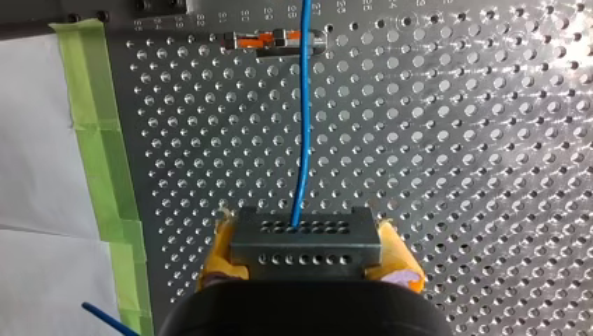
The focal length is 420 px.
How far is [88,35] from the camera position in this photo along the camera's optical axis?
38.4 cm

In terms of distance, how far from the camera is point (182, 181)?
16.16 inches

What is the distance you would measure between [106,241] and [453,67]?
0.377m

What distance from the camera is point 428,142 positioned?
35.0 centimetres

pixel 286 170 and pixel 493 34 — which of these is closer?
pixel 493 34

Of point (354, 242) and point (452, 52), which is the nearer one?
point (354, 242)

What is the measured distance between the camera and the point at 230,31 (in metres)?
0.357

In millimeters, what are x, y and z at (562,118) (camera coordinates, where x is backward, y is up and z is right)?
(-324, 47, 203)

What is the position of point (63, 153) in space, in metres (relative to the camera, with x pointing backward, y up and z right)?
(-0.427, 0.027, -0.237)

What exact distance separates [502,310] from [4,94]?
20.50 inches

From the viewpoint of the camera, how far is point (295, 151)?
376 mm

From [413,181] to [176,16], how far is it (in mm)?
248

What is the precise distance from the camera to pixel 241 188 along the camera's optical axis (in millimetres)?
397

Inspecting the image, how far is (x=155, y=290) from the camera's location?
0.453 metres

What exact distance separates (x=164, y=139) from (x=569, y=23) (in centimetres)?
34.5

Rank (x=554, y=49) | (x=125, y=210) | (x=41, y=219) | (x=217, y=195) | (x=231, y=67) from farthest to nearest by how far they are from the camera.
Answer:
(x=41, y=219)
(x=125, y=210)
(x=217, y=195)
(x=231, y=67)
(x=554, y=49)

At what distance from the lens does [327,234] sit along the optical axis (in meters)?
0.118

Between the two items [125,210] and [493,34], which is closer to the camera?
[493,34]

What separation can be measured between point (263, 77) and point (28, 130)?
25.6 cm

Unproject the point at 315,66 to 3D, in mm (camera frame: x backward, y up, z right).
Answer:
(-351, 94, 14)

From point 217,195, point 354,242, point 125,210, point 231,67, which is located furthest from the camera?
point 125,210

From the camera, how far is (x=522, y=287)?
36.9cm

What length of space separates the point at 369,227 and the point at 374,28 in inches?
9.97
